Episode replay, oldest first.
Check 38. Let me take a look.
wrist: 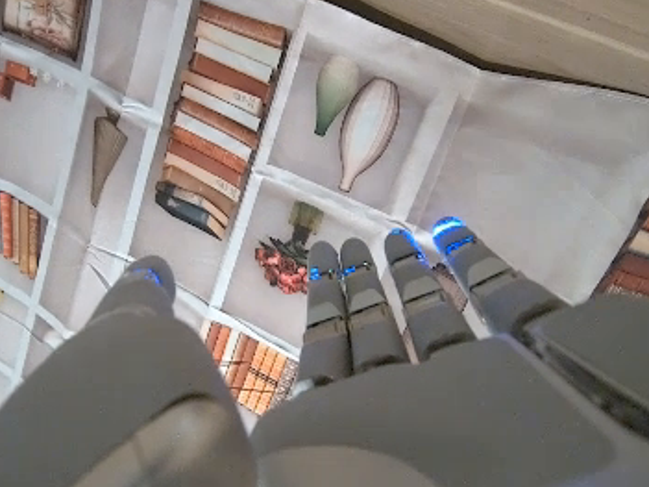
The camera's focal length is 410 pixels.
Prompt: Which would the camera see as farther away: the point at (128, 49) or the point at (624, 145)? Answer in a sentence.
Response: The farther one is the point at (128, 49).

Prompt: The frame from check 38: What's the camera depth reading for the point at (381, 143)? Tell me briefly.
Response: Estimated at 50.4 cm.

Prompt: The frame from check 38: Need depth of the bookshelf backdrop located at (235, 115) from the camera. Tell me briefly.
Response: Approximately 51.9 cm.

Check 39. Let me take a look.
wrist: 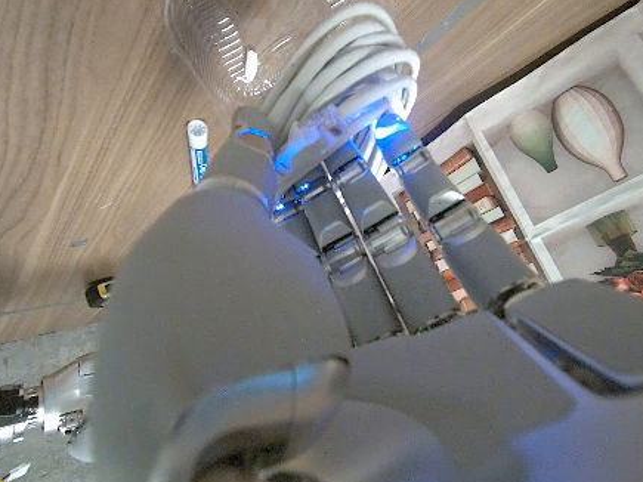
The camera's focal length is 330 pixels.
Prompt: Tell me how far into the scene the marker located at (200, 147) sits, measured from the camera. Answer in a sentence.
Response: That's 31.9 cm.

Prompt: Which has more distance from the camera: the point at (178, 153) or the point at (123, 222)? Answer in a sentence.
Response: I'd go with the point at (123, 222).

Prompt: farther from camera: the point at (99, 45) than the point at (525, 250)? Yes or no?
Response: No.

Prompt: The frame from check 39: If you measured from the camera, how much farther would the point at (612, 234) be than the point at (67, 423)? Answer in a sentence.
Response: The point at (612, 234) is 6.9 cm farther back.

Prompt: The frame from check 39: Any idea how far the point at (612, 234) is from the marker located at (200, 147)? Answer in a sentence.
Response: I get 50.1 cm.

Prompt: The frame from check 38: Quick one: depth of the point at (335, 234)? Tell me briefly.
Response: 52.5 cm or so.

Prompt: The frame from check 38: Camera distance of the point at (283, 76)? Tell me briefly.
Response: 48.9 cm.

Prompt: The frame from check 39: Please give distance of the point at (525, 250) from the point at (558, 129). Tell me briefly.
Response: Close to 15.2 cm.

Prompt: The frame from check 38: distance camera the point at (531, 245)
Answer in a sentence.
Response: I'd estimate 46.5 cm.

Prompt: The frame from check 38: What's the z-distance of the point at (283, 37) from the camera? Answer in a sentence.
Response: It's roughly 48.7 cm from the lens.

